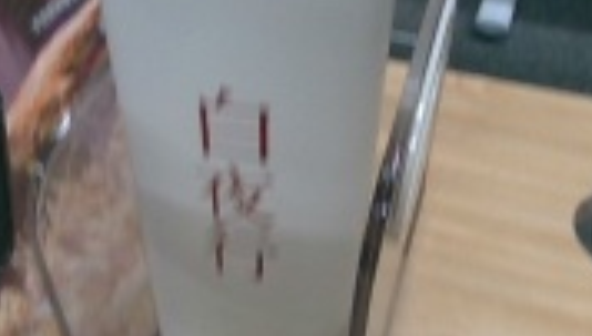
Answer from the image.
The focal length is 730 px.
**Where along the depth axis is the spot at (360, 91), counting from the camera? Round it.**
About 10 centimetres.

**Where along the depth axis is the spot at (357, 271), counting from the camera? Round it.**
About 13 centimetres.

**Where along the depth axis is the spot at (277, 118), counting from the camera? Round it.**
About 10 centimetres.

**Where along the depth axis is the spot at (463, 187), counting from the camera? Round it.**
About 33 centimetres.

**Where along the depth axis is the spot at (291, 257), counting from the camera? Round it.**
About 12 centimetres.

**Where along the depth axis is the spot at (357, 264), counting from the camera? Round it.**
About 13 centimetres.

